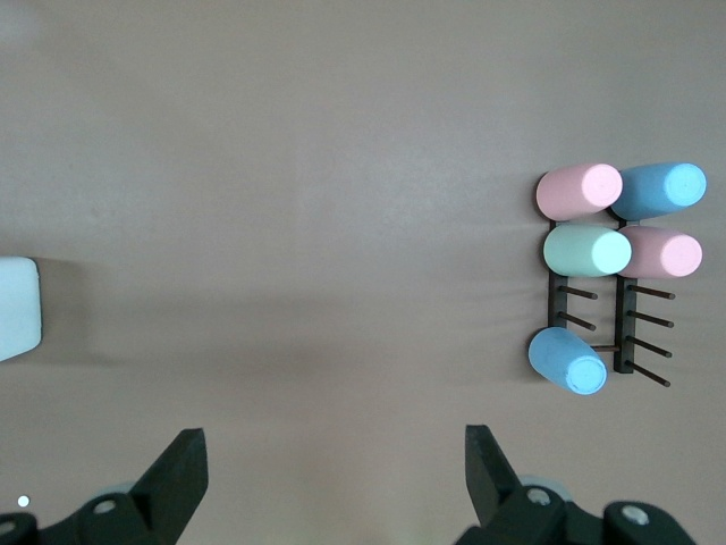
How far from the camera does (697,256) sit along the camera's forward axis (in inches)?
21.22

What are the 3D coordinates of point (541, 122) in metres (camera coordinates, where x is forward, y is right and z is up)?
(0.644, 0.260, 0.225)

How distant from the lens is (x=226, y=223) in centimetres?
65.4

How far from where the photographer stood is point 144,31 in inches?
24.62

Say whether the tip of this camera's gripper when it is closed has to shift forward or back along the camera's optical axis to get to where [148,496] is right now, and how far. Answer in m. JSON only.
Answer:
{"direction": "back", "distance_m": 0.051}

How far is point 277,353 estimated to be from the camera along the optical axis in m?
0.677

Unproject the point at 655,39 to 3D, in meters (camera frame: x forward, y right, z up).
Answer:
(0.633, 0.421, 0.342)

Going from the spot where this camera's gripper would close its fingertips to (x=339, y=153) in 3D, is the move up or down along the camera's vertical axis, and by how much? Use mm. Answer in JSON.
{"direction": "up", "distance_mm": 237}

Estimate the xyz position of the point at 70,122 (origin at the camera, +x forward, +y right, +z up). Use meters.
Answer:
(0.637, -0.432, 0.223)

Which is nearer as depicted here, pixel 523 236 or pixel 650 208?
pixel 650 208

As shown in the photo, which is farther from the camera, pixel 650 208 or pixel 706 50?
pixel 706 50

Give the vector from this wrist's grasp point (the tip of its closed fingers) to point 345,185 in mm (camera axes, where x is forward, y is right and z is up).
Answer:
(487, -19, 191)

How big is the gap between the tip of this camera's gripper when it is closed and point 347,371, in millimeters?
525

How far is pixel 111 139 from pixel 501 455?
2.317 ft

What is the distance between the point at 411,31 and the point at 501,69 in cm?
14.3

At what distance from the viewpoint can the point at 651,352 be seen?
0.681 meters

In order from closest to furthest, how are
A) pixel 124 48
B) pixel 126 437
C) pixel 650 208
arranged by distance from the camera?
1. pixel 650 208
2. pixel 124 48
3. pixel 126 437

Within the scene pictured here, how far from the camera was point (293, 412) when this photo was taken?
68.7cm

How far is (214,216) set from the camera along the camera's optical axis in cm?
65.3

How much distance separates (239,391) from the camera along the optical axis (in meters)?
0.682

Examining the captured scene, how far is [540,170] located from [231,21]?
19.67 inches

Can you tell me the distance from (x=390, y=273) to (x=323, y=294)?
0.349 ft

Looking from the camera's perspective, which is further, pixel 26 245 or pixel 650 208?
pixel 26 245

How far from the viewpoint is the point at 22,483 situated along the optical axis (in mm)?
694

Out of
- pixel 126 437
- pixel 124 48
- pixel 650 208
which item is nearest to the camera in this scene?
pixel 650 208

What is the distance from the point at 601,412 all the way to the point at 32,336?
0.874 m

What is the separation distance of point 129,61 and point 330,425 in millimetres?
618
